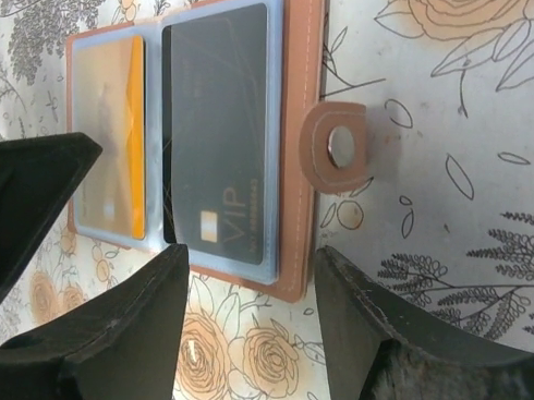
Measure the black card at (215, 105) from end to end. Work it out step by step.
Physical span ≈ 8.6 cm
Endpoints: (215, 14), (215, 254)
Span in pixels = 254 - 14 = 240 px
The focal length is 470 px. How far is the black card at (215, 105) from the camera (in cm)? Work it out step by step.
Depth = focal length × physical span / span in pixels = 470 × 8.6 / 240 = 16.8 cm
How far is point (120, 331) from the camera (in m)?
0.08
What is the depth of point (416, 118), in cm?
13.1
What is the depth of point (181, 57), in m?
0.18
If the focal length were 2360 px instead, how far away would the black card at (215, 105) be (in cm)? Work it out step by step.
Depth = focal length × physical span / span in pixels = 2360 × 8.6 / 240 = 84.6 cm
